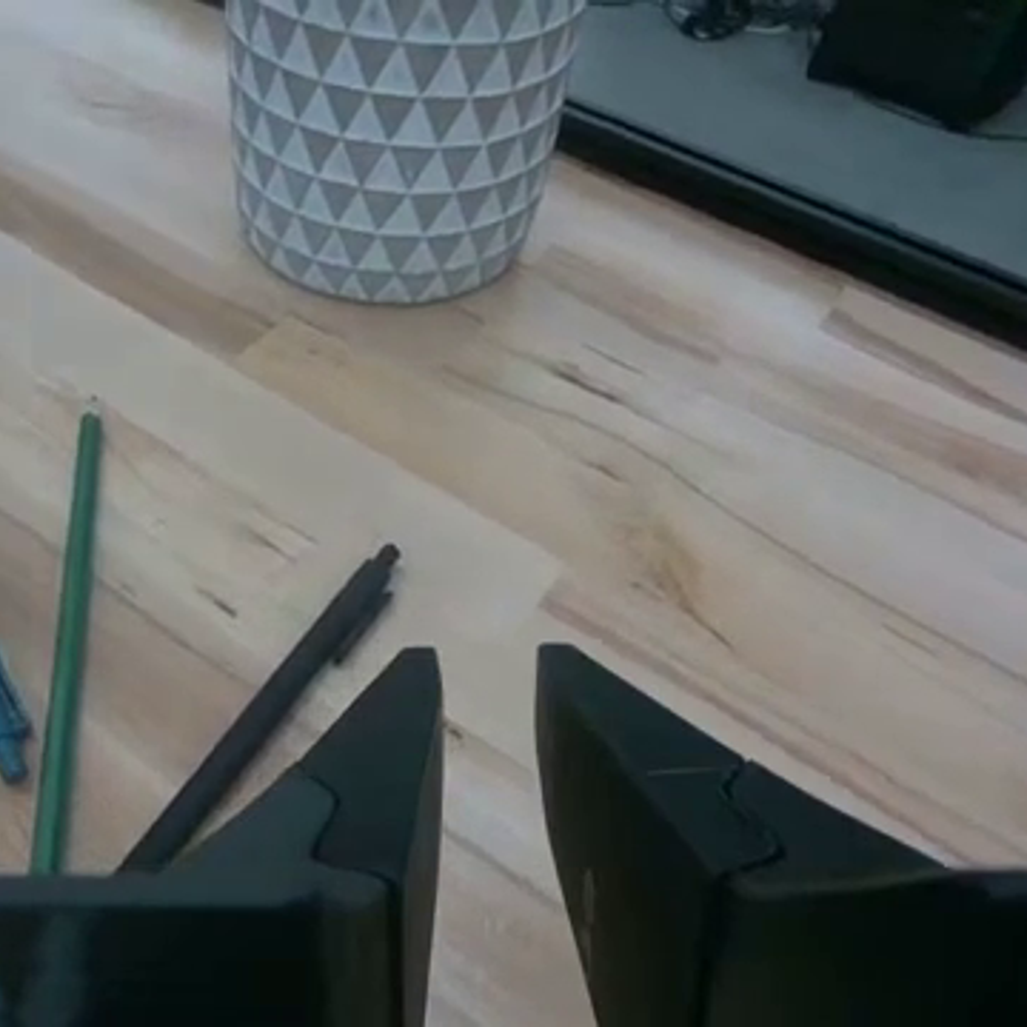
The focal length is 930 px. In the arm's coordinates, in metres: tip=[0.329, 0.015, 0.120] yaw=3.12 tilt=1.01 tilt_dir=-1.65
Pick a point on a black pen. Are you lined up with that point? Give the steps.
Black pen: pixel (360, 600)
Going straight down, the gripper lands at: (385, 953)
Offset right in the image ~ -0.009 m
Offset up in the image ~ 0.098 m
Image right, in the arm's axes = (cos(yaw), sin(yaw)) = (cos(3.12), sin(3.12)) = (-1.000, 0.022)
Image up, in the arm's axes = (-sin(yaw), cos(yaw)) = (-0.022, -1.000)
Move = offset right * image right + offset up * image up = -0.009 * (-1.000, 0.022) + 0.098 * (-0.022, -1.000) = (0.007, -0.098) m
Target = tip + move = (0.329, 0.015) + (0.007, -0.098) = (0.336, -0.083) m
Length of the move = sqrt(0.007**2 + (-0.098)**2) = 0.098 m
Lined up (within 0.02 m)? 0.098 >= 0.02, so no
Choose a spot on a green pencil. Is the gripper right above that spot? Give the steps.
Green pencil: pixel (84, 517)
Going straight down, the gripper lands at: (385, 953)
Offset right in the image ~ -0.099 m
Offset up in the image ~ 0.128 m
Image right, in the arm's axes = (cos(yaw), sin(yaw)) = (cos(3.12), sin(3.12)) = (-1.000, 0.022)
Image up, in the arm's axes = (-sin(yaw), cos(yaw)) = (-0.022, -1.000)
Move = offset right * image right + offset up * image up = -0.099 * (-1.000, 0.022) + 0.128 * (-0.022, -1.000) = (0.096, -0.130) m
Target = tip + move = (0.329, 0.015) + (0.096, -0.130) = (0.425, -0.115) m
Length of the move = sqrt(0.096**2 + (-0.130)**2) = 0.162 m
Lined up (within 0.02 m)? 0.162 >= 0.02, so no
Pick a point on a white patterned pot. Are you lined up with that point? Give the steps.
White patterned pot: pixel (392, 89)
Going straight down, the gripper lands at: (385, 953)
Offset right in the image ~ -0.009 m
Offset up in the image ~ 0.248 m
Image right, in the arm's axes = (cos(yaw), sin(yaw)) = (cos(3.12), sin(3.12)) = (-1.000, 0.022)
Image up, in the arm's axes = (-sin(yaw), cos(yaw)) = (-0.022, -1.000)
Move = offset right * image right + offset up * image up = -0.009 * (-1.000, 0.022) + 0.248 * (-0.022, -1.000) = (0.004, -0.248) m
Target = tip + move = (0.329, 0.015) + (0.004, -0.248) = (0.333, -0.233) m
Length of the move = sqrt(0.004**2 + (-0.248)**2) = 0.248 m
Lined up (within 0.02 m)? 0.248 >= 0.02, so no
